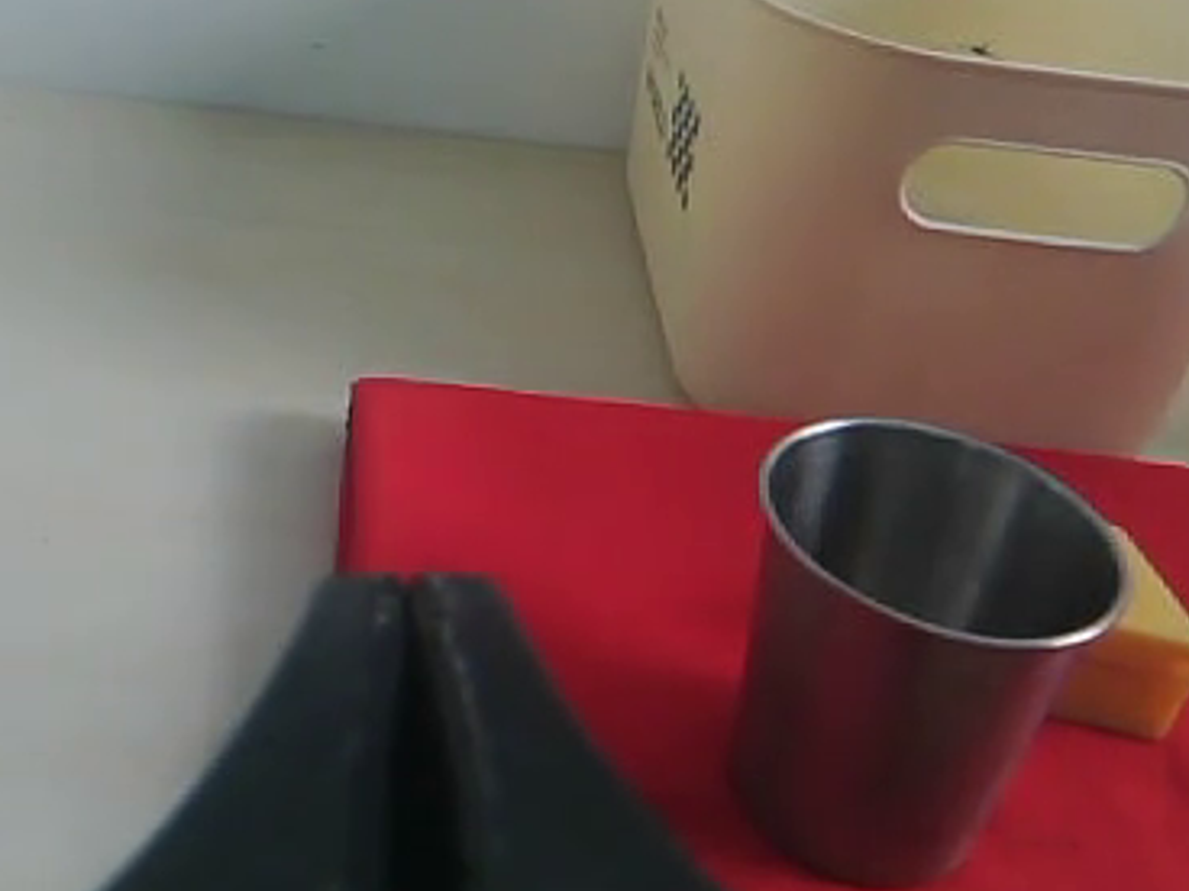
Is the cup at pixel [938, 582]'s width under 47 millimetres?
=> no
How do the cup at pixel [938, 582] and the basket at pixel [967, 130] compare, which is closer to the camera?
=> the cup
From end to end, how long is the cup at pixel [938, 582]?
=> ~98 millimetres
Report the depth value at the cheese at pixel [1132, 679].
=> ~389 millimetres
